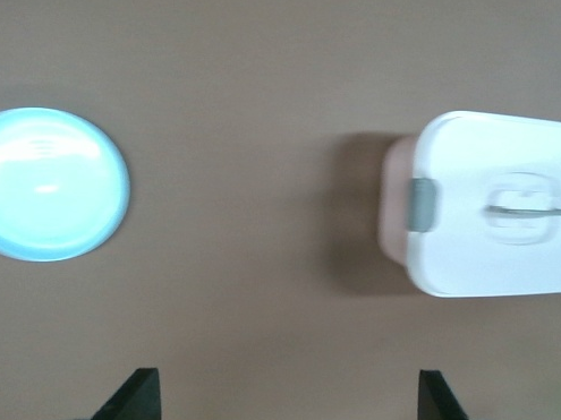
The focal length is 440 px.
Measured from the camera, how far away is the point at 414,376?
722mm

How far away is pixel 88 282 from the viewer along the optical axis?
1.943 feet

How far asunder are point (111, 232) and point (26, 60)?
0.745ft

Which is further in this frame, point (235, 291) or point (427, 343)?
point (427, 343)

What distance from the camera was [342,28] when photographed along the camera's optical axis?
25.25 inches

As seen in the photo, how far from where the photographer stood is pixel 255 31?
24.16 inches

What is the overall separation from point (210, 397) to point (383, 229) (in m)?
0.358

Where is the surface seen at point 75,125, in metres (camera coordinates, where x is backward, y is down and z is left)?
(-0.563, -0.103, 0.250)

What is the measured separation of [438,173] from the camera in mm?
526

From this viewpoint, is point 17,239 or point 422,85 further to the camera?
point 422,85

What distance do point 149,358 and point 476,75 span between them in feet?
2.180

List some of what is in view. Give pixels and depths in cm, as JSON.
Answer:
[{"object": "blue plate", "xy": [39, 183], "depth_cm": 56.6}, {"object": "box", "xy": [510, 202], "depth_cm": 55.7}]

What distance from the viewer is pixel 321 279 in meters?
0.667

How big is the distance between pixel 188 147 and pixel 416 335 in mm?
472

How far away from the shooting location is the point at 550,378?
79.7cm

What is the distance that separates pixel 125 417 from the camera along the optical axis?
0.123 meters

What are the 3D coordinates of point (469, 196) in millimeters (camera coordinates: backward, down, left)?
(-540, -17, -240)
